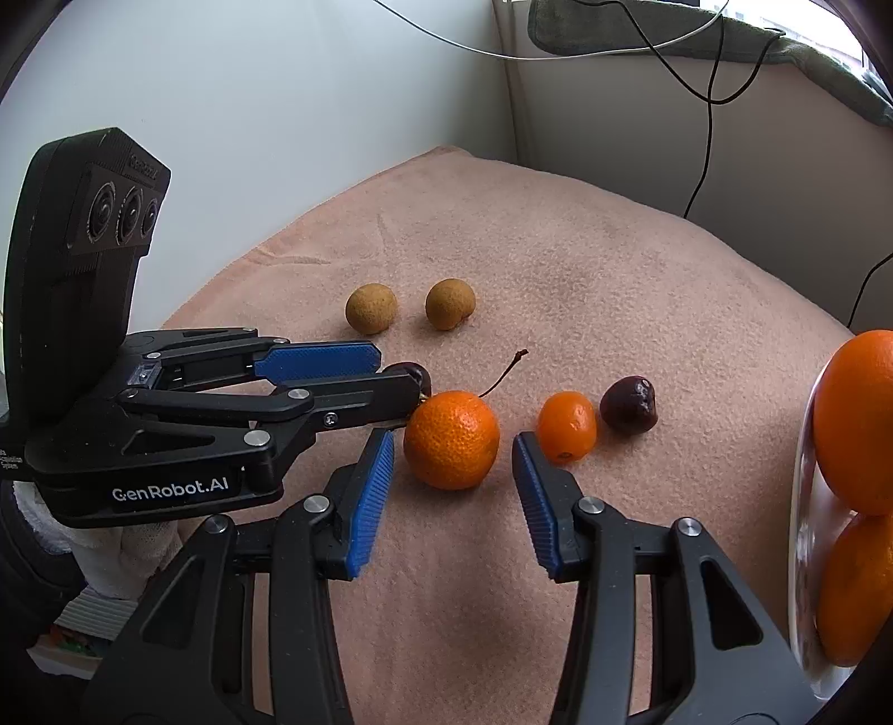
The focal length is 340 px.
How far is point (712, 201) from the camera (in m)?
0.26
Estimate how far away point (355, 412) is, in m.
0.11
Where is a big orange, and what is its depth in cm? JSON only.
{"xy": [451, 439], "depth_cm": 11.2}
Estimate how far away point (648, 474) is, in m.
0.12
